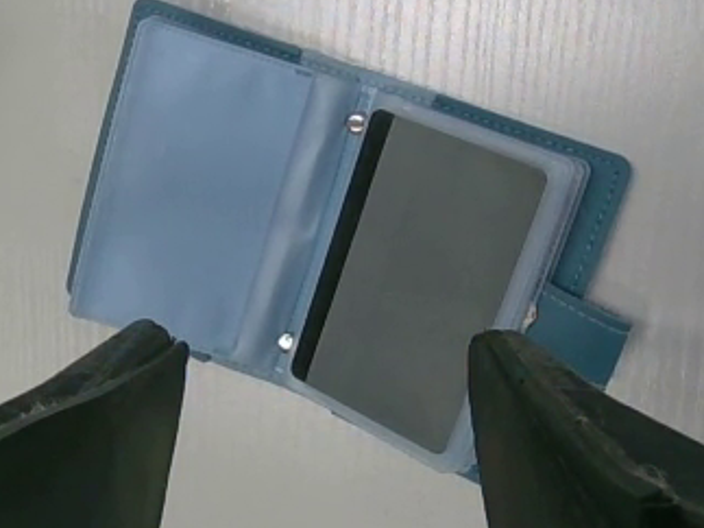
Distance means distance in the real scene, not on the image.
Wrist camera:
distance the spot at pixel column 247, row 49 to the spot at pixel column 489, row 42:
69 mm
distance the spot at pixel column 199, row 245 to the spot at pixel column 256, row 332:
32 mm
distance the spot at pixel column 421, row 507 to the spot at pixel column 221, row 406:
73 mm
